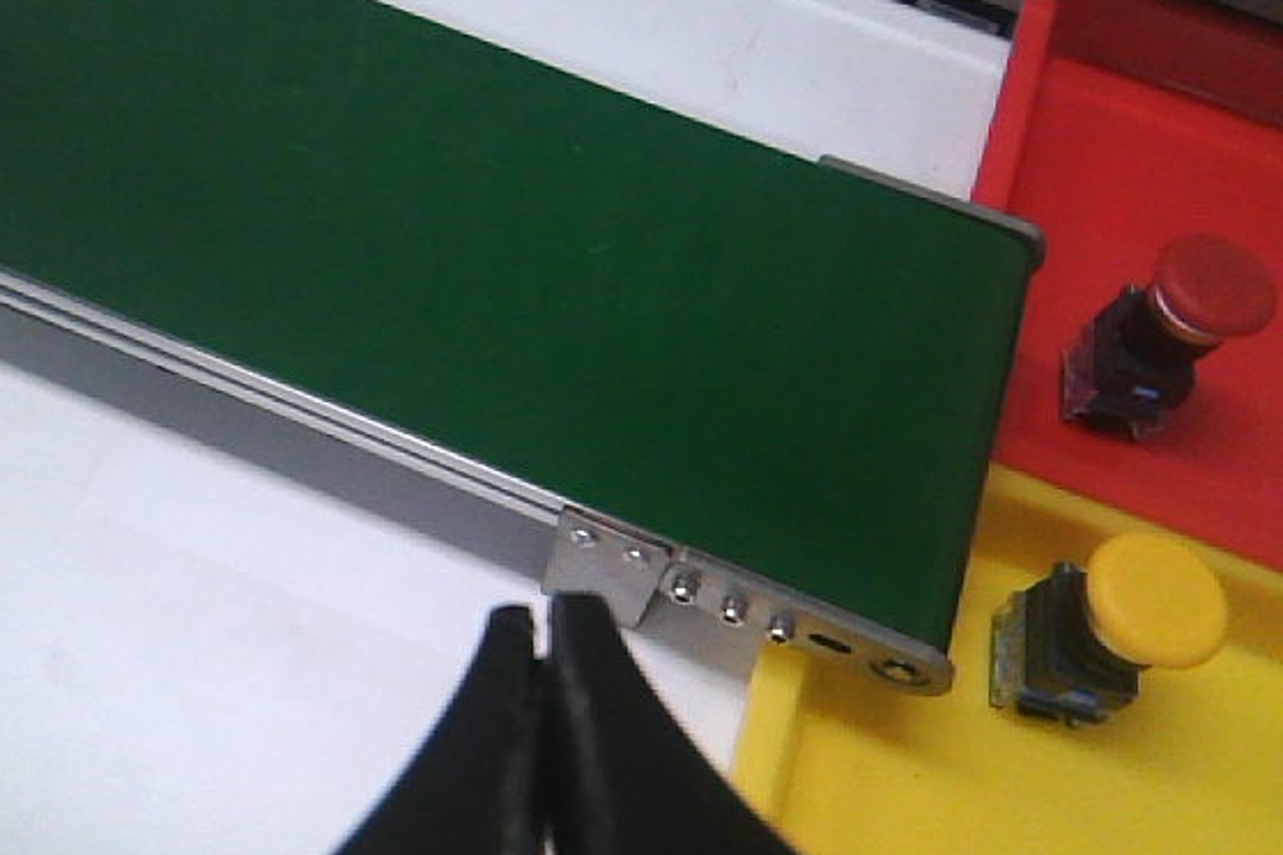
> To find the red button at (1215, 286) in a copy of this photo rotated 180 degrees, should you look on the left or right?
left
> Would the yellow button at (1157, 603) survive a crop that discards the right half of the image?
no
